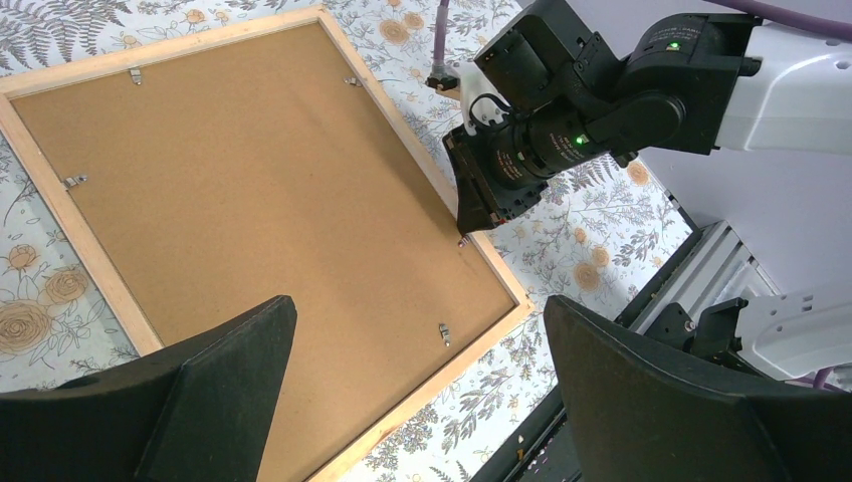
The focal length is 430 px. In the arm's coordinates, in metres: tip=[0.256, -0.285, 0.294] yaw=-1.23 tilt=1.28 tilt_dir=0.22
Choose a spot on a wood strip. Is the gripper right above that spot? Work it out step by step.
Wood strip: at (104, 275)
Where the gripper would land: (310, 373)
Error right in the picture ≈ -0.174 m
Error up in the picture ≈ 0.071 m
Picture right, in the arm's axes = (cos(yaw), sin(yaw)) = (cos(-1.23), sin(-1.23)) = (0.334, -0.942)
Picture up, in the arm's axes = (-sin(yaw), cos(yaw)) = (0.942, 0.334)
Move = error right × picture right + error up × picture up = -0.174 × (0.334, -0.942) + 0.071 × (0.942, 0.334) = (0.009, 0.188) m
Target = tip + move = (0.256, -0.285) + (0.009, 0.188) = (0.265, -0.097) m
Distance to move = √(0.009² + 0.188²) = 0.188 m
Lined up (within 0.02 m)? 0.188 ≥ 0.02, so no
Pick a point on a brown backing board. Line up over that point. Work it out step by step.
Brown backing board: at (255, 196)
Where the gripper would land: (310, 373)
Error right in the picture ≈ -0.069 m
Error up in the picture ≈ 0.165 m
Picture right, in the arm's axes = (cos(yaw), sin(yaw)) = (cos(-1.23), sin(-1.23)) = (0.334, -0.942)
Picture up, in the arm's axes = (-sin(yaw), cos(yaw)) = (0.942, 0.334)
Move = error right × picture right + error up × picture up = -0.069 × (0.334, -0.942) + 0.165 × (0.942, 0.334) = (0.132, 0.120) m
Target = tip + move = (0.256, -0.285) + (0.132, 0.120) = (0.388, -0.165) m
Distance to move = √(0.132² + 0.120²) = 0.178 m
Lined up already (within 0.02 m)? 0.178 ≥ 0.02, so no
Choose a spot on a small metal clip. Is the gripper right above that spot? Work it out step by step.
Small metal clip: at (78, 180)
Where the gripper would land: (310, 373)
Error right in the picture ≈ -0.212 m
Error up in the picture ≈ 0.153 m
Picture right, in the arm's axes = (cos(yaw), sin(yaw)) = (cos(-1.23), sin(-1.23)) = (0.334, -0.942)
Picture up, in the arm's axes = (-sin(yaw), cos(yaw)) = (0.942, 0.334)
Move = error right × picture right + error up × picture up = -0.212 × (0.334, -0.942) + 0.153 × (0.942, 0.334) = (0.073, 0.251) m
Target = tip + move = (0.256, -0.285) + (0.073, 0.251) = (0.329, -0.034) m
Distance to move = √(0.073² + 0.251²) = 0.261 m
Lined up (within 0.02 m)? 0.261 ≥ 0.02, so no
